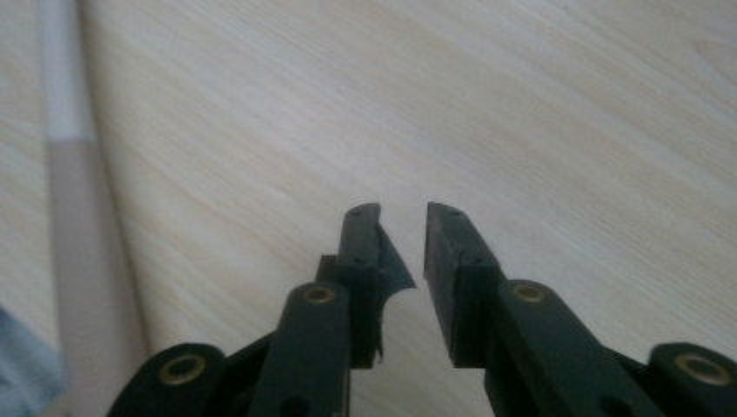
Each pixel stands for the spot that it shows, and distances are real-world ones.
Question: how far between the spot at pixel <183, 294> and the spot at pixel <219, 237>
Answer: 0.025 m

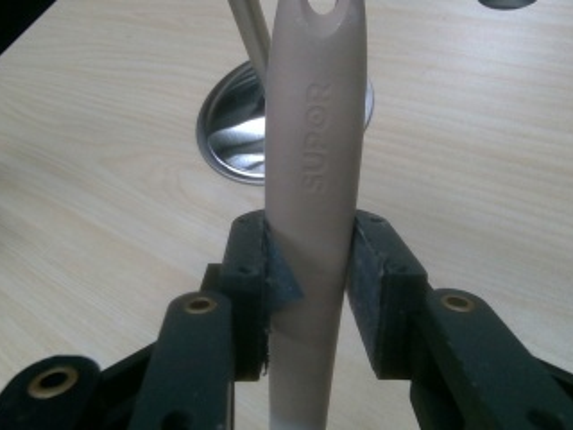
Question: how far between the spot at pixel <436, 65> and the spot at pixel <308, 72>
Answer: 0.268 m

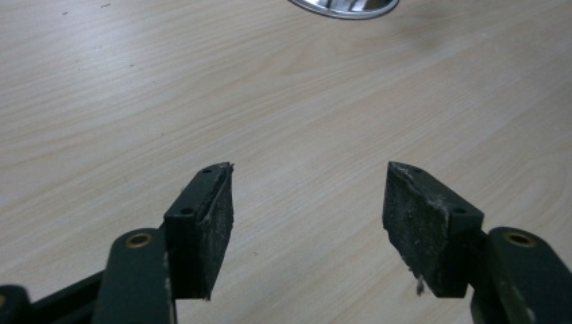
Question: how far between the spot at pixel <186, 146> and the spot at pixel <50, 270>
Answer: 0.096 m

